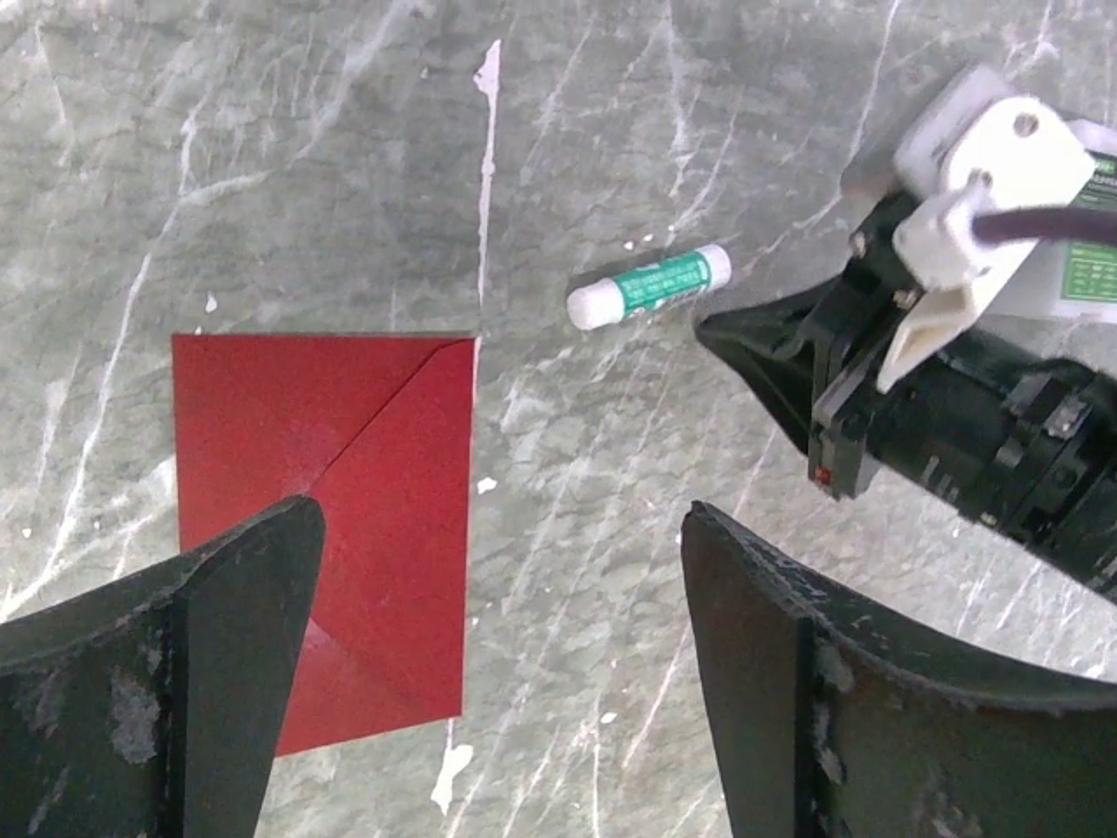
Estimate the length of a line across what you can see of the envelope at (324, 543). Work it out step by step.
Actual size ≈ 16.6 cm
Edge pixels: (324, 334), (324, 746)
Apparent size = 746 - 334 = 412 px
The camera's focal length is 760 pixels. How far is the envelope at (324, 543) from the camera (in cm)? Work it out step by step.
Depth = focal length · actual size / apparent size = 760 · 16.6 / 412 = 30.6 cm
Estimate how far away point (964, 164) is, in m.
0.18
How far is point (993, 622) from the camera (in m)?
0.52
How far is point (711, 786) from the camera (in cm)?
41.5
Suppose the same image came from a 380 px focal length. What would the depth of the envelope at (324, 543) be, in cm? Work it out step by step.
Depth = focal length · actual size / apparent size = 380 · 16.6 / 412 = 15.3 cm
